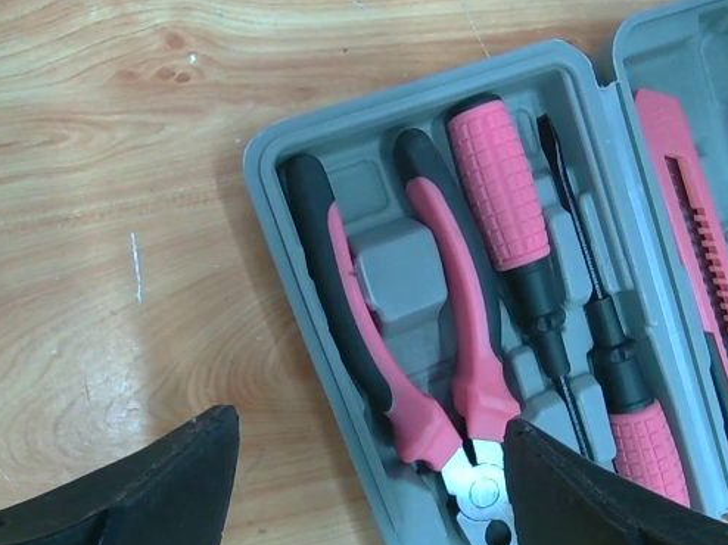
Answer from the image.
Input: If the image is given a quarter turn counterclockwise, would the slim screwdriver at pixel [613, 380] end up above or below the thick screwdriver at pixel [503, 204]?
Output: above
Input: With the camera's leftward direction counted as positive, is the sideways correction the gripper needs to line up with the thick screwdriver at pixel [503, 204] positive or negative?
Output: negative
Input: If the pink cutter at pixel [709, 292] were dragged vertically to the bottom of the photo, would the bottom-left quarter contain it?
Output: no
Input: Placing a thin print of this photo face up on a lightbox and looking down, which side would the slim screwdriver at pixel [613, 380] appear on: left or right?
Output: right
